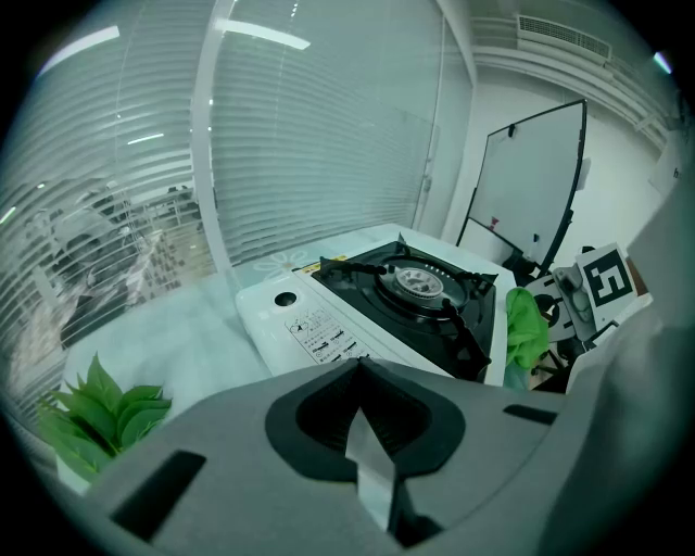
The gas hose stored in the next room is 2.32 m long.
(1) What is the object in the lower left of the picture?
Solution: A leafy green plant
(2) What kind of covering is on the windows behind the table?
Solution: Horizontal blinds
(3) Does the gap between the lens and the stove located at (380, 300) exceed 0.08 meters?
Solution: yes
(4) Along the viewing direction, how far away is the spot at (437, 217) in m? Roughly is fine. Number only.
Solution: 1.78
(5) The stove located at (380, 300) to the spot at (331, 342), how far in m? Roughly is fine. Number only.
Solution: 0.08
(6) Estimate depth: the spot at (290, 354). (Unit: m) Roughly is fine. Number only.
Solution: 0.11
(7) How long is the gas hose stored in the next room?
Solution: The gas hose is 2.32 m long.
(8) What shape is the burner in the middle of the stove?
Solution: Round
